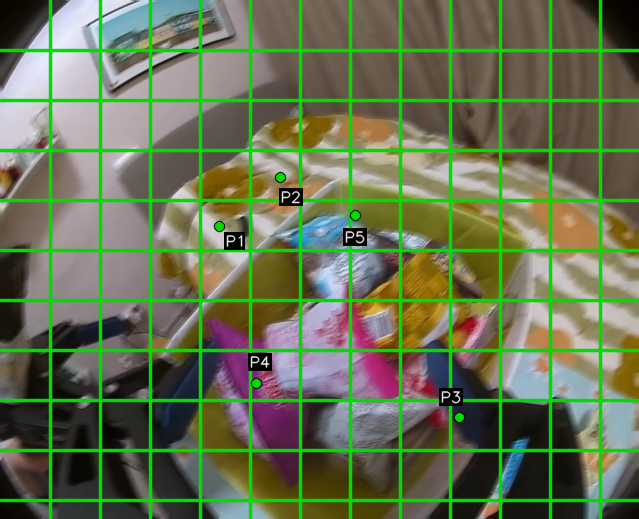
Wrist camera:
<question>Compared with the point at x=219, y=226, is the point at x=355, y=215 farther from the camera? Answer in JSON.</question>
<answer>{"estimate": false}</answer>
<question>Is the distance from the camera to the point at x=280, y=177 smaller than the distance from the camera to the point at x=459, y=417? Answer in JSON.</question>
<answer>{"estimate": false}</answer>
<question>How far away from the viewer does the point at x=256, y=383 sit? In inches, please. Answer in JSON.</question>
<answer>{"estimate_in": 6.6}</answer>
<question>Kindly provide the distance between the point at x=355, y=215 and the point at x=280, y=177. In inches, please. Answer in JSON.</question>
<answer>{"estimate_in": 27.8}</answer>
